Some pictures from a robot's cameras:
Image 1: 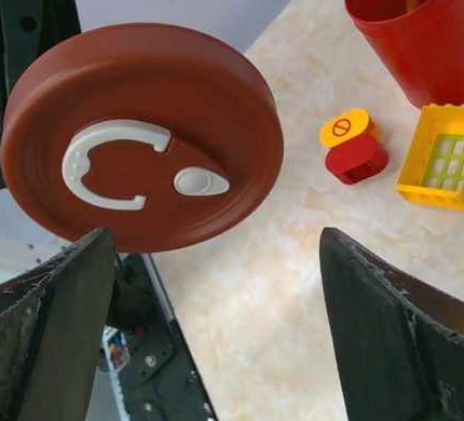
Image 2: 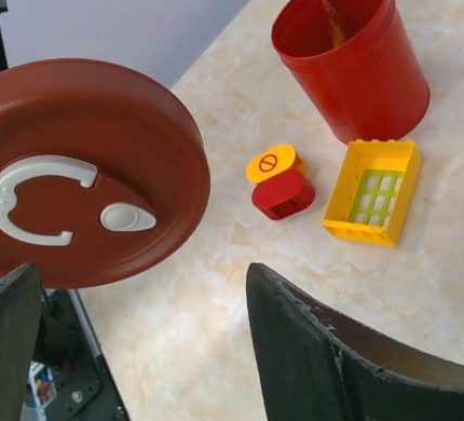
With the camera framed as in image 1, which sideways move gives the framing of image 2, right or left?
right
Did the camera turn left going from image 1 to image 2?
no
